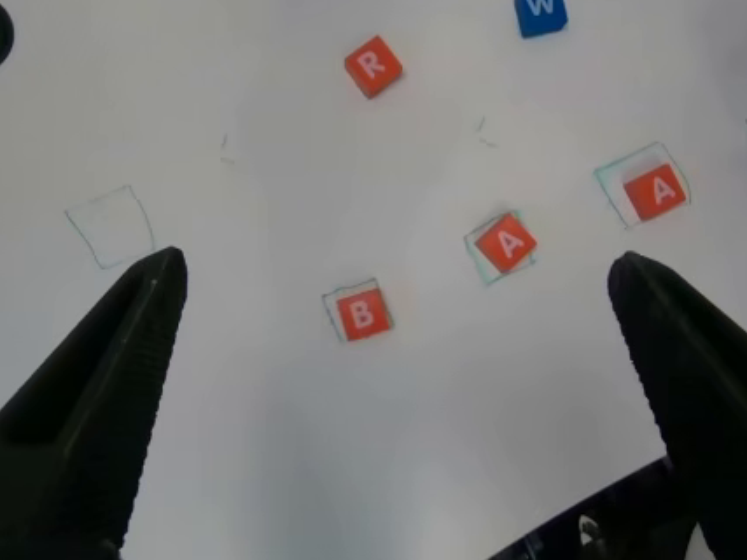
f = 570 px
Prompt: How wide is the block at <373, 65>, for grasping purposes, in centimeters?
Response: 3.2 cm

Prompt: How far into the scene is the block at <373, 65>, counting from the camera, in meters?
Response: 0.394 m

